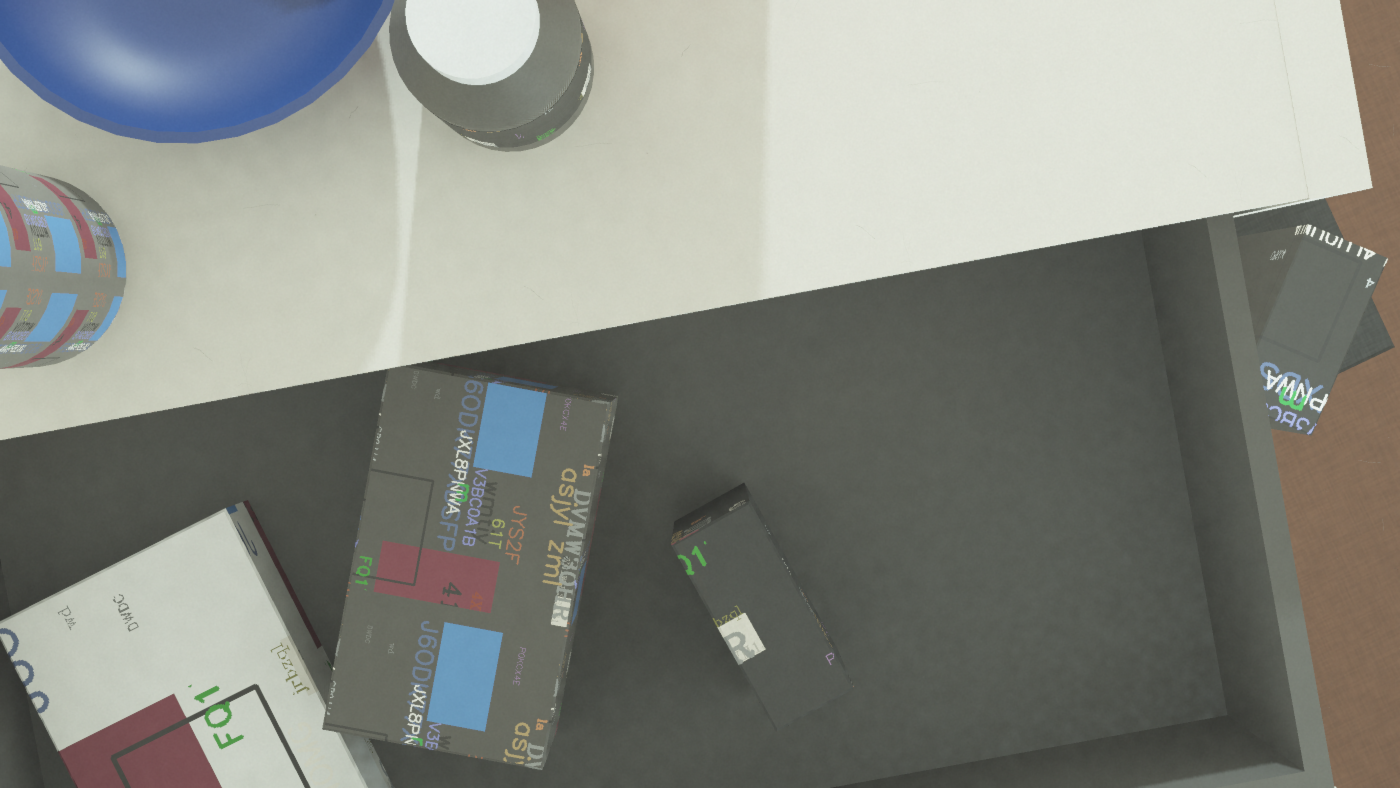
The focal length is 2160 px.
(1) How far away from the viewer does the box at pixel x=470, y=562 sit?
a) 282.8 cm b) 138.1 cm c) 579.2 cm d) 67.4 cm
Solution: d
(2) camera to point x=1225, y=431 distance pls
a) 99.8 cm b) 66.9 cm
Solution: b
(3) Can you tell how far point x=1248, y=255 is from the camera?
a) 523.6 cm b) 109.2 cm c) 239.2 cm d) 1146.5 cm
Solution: b
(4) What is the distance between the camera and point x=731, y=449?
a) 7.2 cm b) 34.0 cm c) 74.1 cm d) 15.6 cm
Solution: c
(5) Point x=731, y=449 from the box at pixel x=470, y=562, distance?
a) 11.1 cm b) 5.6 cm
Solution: a
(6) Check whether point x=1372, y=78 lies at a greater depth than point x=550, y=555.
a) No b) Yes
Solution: b
